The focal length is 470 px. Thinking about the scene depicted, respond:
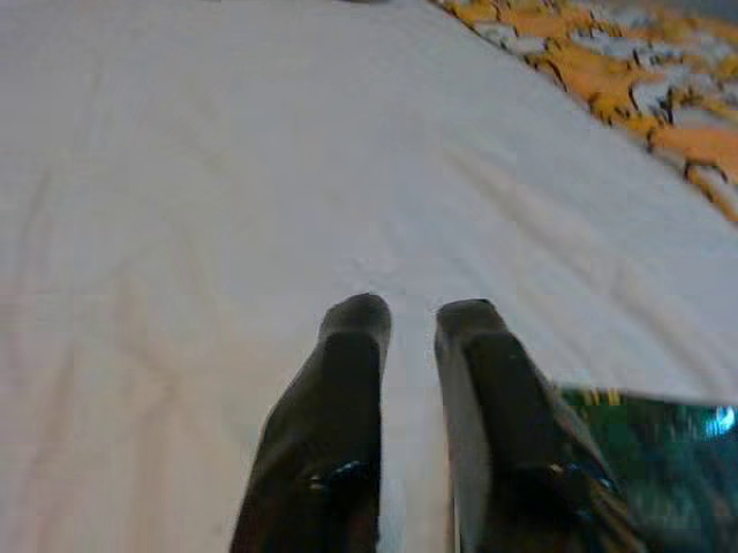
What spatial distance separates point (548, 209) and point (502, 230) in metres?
0.060

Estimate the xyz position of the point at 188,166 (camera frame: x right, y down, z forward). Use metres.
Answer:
(-0.145, -0.088, 0.371)

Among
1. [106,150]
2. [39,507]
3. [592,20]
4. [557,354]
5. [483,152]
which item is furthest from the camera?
[592,20]

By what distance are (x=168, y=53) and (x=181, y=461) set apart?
512 mm

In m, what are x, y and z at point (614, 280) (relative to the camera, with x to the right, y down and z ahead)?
(0.168, 0.002, 0.327)

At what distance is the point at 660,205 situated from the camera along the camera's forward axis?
1.357ft

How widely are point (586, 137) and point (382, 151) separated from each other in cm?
23.5

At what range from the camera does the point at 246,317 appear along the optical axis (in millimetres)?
260

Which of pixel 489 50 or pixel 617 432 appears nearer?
pixel 617 432

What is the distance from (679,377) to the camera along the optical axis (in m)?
0.266

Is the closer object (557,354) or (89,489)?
(89,489)

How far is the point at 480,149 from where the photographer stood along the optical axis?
17.88 inches

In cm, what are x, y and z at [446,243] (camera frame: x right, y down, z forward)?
(5.3, -2.5, 33.6)

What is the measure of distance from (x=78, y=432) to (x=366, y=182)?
0.865 feet

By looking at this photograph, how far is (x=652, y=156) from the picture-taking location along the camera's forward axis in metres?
0.485

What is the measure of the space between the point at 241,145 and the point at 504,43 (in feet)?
1.739

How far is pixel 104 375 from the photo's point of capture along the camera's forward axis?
0.221m

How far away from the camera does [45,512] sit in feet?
0.566

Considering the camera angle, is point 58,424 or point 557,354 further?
point 557,354

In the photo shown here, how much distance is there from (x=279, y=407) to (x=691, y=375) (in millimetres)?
281

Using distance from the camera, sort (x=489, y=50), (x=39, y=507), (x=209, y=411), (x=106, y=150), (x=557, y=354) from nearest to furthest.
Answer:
(x=39, y=507) → (x=209, y=411) → (x=557, y=354) → (x=106, y=150) → (x=489, y=50)

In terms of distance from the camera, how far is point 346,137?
17.27 inches

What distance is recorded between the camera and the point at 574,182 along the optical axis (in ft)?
1.401
